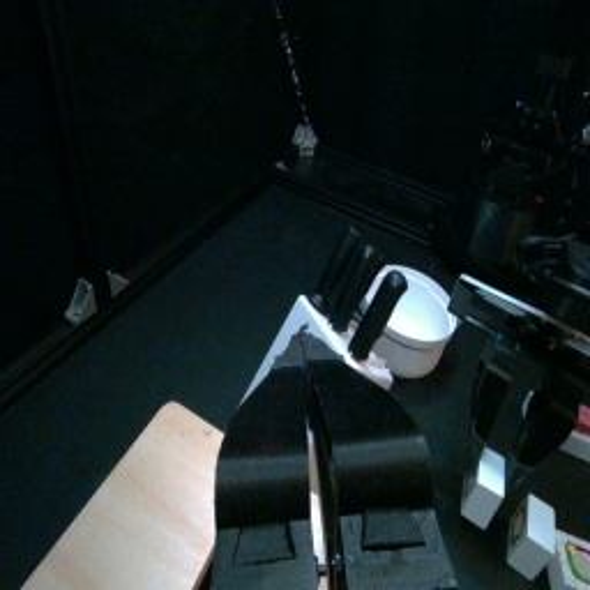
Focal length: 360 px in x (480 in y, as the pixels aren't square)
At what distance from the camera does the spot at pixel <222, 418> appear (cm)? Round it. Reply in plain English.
The spot at pixel <222, 418> is at a depth of 41 centimeters.
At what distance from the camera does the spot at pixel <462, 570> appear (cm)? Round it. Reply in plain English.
The spot at pixel <462, 570> is at a depth of 34 centimeters.
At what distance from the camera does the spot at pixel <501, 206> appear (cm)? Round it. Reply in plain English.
The spot at pixel <501, 206> is at a depth of 57 centimeters.
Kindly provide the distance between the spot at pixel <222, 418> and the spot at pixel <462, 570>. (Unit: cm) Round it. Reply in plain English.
Straight-line distance, the spot at pixel <222, 418> to the spot at pixel <462, 570>: 27 centimeters.
